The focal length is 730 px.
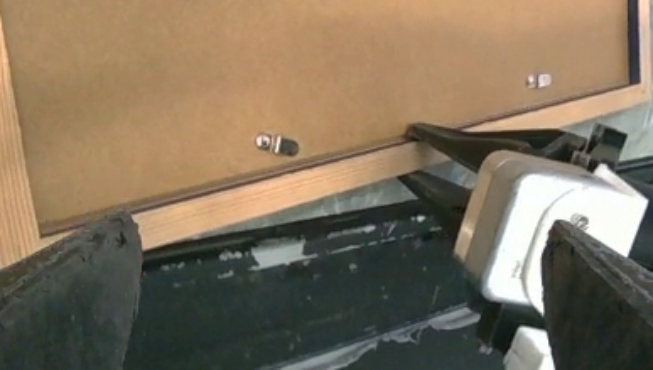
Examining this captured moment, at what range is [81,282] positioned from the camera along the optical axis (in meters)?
0.119

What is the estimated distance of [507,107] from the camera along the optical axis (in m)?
0.441

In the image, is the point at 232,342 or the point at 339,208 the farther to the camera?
the point at 339,208

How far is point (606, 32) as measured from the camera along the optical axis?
1.632 ft

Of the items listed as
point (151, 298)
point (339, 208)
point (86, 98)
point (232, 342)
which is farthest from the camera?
point (339, 208)

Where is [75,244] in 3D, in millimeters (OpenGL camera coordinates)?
(-41, -9, -123)

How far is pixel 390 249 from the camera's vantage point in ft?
1.311

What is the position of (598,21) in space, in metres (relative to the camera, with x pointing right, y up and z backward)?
(0.188, 0.113, -0.487)

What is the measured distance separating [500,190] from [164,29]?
162 mm

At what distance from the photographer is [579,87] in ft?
1.593

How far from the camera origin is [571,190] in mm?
208

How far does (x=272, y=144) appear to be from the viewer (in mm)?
343

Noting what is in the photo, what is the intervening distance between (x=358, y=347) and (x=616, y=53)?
289 mm

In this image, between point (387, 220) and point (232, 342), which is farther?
point (387, 220)

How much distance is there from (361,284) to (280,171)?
8.2cm

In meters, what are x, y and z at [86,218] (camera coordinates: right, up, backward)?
(-0.094, -0.013, -0.293)

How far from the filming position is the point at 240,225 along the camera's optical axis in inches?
13.41

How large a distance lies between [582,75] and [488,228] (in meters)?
0.312

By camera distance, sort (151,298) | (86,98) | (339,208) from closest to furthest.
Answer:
(86,98)
(151,298)
(339,208)

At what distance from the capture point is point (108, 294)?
0.434 ft

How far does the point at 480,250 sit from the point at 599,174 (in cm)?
5.9

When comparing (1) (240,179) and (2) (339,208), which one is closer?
(1) (240,179)

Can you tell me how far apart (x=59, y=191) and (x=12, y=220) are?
0.021 metres
